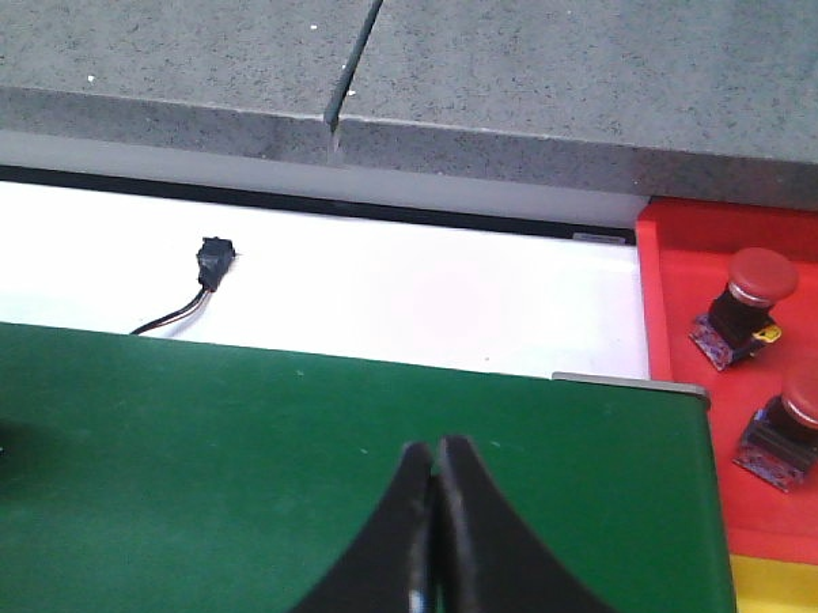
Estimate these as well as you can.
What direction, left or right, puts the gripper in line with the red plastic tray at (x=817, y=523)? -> right
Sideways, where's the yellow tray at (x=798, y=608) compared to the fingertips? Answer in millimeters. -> right 178 mm
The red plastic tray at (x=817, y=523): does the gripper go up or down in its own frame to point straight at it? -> down
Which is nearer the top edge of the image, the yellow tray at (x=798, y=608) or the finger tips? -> the finger tips
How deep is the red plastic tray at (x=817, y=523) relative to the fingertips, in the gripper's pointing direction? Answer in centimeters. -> approximately 20.2 cm
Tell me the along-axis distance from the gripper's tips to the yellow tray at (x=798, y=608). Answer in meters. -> approximately 0.165 m
